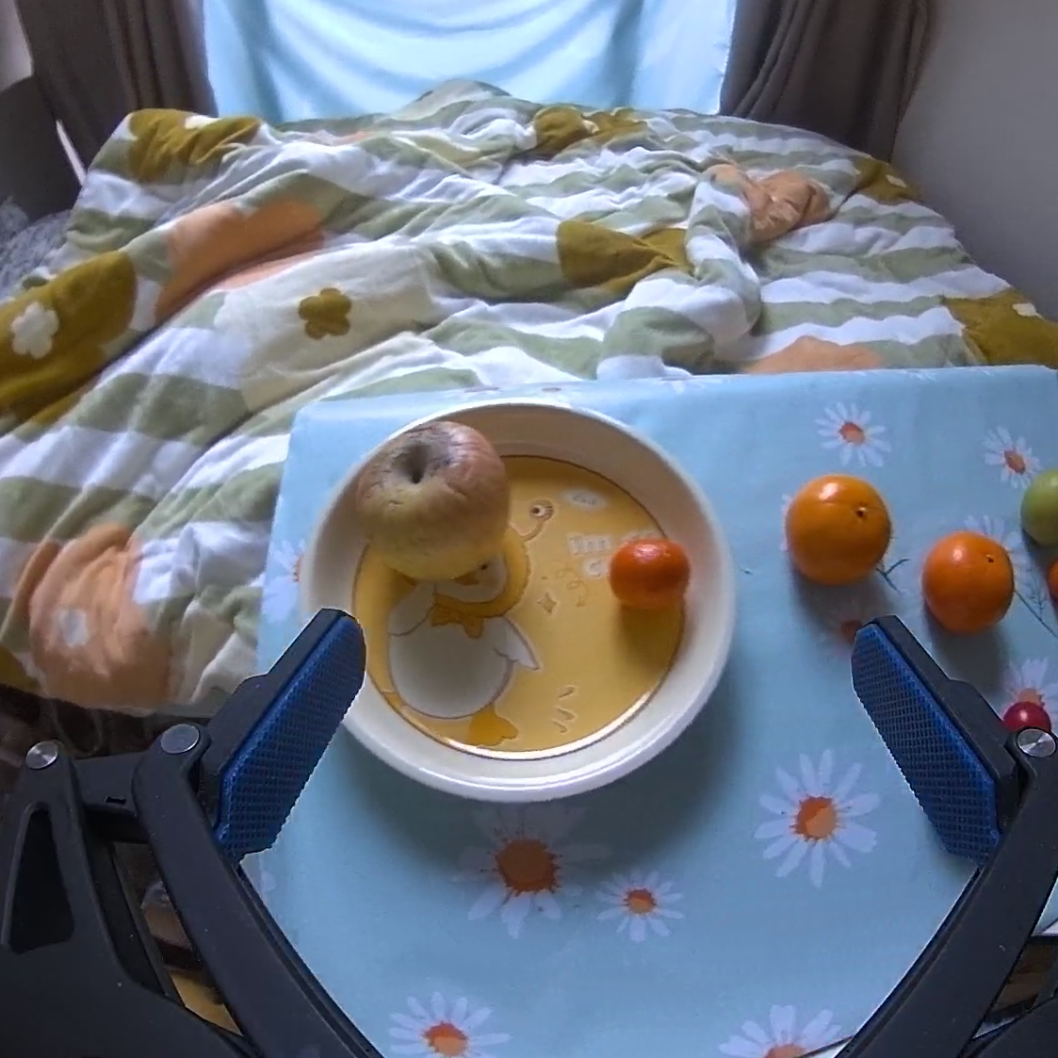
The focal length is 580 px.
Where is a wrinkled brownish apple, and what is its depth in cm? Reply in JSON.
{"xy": [434, 492], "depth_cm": 23.1}
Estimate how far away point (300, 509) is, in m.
0.295
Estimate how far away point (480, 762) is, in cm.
21.4
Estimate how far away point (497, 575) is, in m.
0.278
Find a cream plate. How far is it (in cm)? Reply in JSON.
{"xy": [523, 688], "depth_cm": 24.5}
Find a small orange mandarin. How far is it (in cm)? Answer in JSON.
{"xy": [838, 526], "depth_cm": 26.8}
